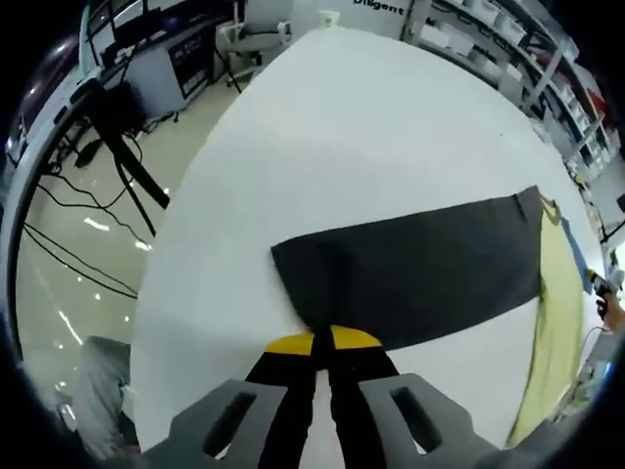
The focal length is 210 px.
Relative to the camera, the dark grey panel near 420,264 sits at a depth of 14.0 cm.
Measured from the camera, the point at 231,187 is 16.8 cm away.
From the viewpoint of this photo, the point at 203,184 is 16.8 cm away.
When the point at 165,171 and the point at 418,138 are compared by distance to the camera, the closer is the point at 418,138.
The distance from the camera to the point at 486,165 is 21.9 cm.
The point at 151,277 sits 13.1 cm from the camera.
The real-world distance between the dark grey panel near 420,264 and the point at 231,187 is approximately 16.7 cm.
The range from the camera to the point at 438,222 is 15.5 cm.
